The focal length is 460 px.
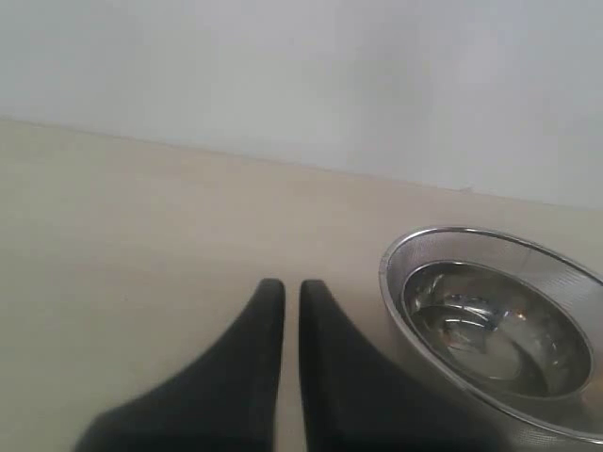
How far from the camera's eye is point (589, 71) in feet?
2.04

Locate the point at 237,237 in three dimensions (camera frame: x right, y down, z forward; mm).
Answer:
(-66, 36, 499)

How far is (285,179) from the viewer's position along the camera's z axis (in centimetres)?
65.0

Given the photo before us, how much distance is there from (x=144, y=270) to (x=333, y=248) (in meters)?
0.20

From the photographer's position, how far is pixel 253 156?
69.3 centimetres

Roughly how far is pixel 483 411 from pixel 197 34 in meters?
0.53

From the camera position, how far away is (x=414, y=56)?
2.007 ft

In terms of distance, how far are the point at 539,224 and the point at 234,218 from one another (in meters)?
0.44

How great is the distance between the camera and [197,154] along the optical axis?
66.8 centimetres

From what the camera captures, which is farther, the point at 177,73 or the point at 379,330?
the point at 177,73

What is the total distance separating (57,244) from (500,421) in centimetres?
38.6

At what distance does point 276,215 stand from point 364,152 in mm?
203

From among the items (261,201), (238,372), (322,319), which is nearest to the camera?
(238,372)

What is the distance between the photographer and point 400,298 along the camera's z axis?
330 mm

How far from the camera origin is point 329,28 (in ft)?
1.94

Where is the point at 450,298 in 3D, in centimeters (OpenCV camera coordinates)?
(13.0, 8.1, 40.2)

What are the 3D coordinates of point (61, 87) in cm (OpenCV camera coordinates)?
(-32.2, -15.9, 63.4)

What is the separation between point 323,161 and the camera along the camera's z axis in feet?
2.29

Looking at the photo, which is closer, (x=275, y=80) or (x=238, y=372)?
(x=238, y=372)

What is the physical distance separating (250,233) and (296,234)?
53 mm

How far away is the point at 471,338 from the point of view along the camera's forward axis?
38.8 cm

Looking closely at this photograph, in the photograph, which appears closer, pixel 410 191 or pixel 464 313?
pixel 464 313

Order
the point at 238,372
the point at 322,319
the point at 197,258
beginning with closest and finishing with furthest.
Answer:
the point at 238,372, the point at 322,319, the point at 197,258
